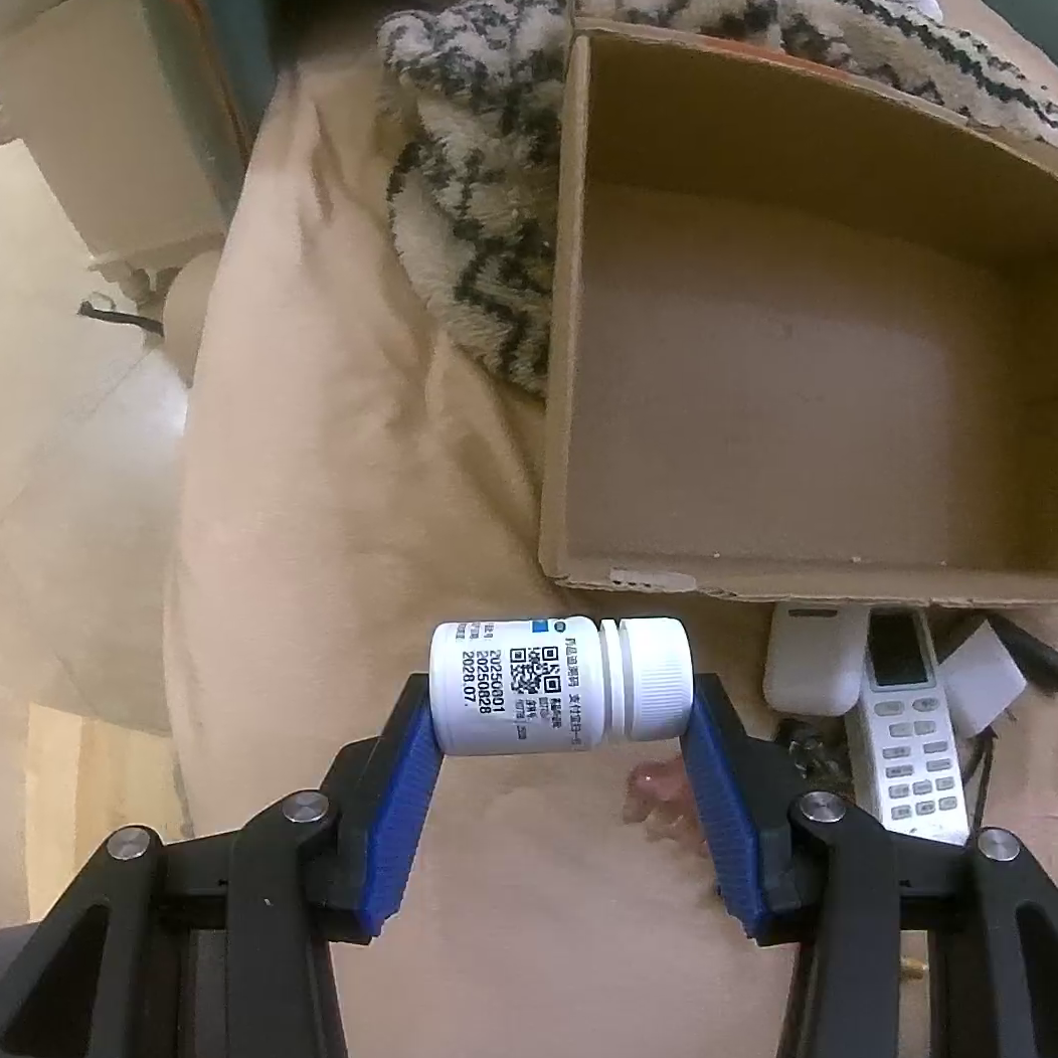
**Question:** After releasing the white remote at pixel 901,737, which way in the camera image should the wrist move to get to the small white bottle at pixel 538,683, left or right?
**Answer:** Left

**Question:** If a line-scan sensor read this frame column by column starting from the right edge, which would it capture first, the white remote or the small white bottle at pixel 538,683?
**Answer:** The white remote

**Question:** Suppose you list the objects from nearest to farthest relative to the camera. Is the white remote listed earlier than the small white bottle at pixel 538,683?
**Answer:** No

